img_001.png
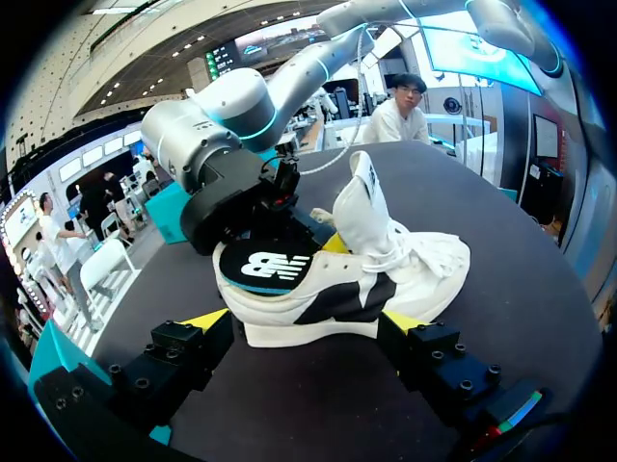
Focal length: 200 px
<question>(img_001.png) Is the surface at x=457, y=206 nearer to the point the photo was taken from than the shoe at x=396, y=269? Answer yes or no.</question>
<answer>no</answer>
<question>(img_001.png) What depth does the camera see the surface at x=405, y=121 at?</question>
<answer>around 1.016 m</answer>
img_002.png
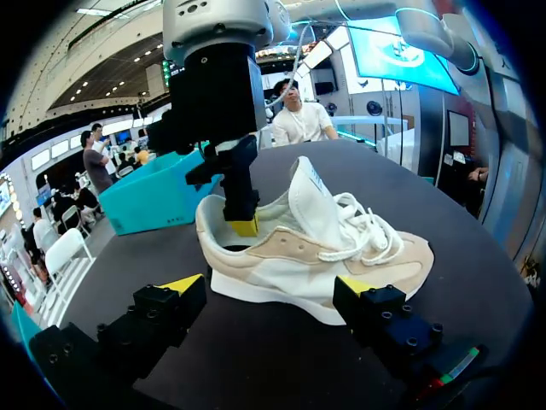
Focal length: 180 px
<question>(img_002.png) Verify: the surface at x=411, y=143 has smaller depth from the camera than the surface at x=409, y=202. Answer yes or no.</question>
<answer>no</answer>
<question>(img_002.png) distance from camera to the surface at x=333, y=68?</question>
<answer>around 4.093 m</answer>
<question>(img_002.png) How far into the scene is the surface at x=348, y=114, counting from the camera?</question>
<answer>around 4.214 m</answer>
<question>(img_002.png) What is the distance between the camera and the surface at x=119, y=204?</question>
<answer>around 0.353 m</answer>
